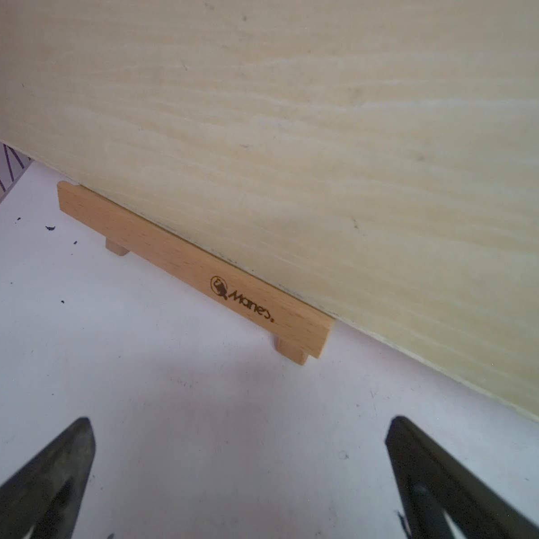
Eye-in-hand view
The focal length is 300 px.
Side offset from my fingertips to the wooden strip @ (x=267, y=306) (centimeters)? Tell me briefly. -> 1.3 cm to the right, approximately.
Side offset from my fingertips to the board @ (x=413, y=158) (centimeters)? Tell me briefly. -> 5.9 cm to the right, approximately.
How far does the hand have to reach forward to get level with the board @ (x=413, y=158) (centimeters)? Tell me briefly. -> Roughly 4.5 cm.
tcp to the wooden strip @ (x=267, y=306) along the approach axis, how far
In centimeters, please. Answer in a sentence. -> It's 5.7 cm.
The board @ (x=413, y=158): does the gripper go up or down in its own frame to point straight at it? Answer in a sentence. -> Move the gripper up.
